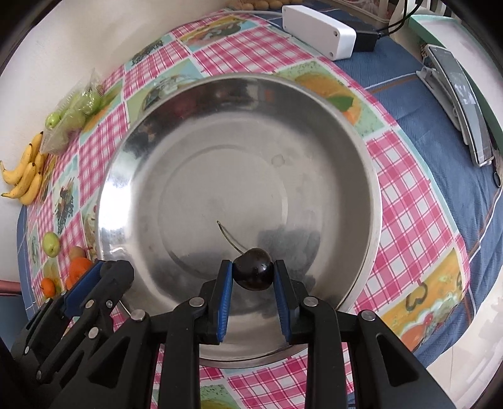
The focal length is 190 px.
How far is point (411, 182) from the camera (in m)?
0.12
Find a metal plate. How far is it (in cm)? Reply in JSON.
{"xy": [250, 152], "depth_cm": 15.5}
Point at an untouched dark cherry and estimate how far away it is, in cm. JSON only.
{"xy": [252, 269], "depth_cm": 11.2}
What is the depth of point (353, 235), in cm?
11.1
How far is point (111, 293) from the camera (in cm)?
9.1
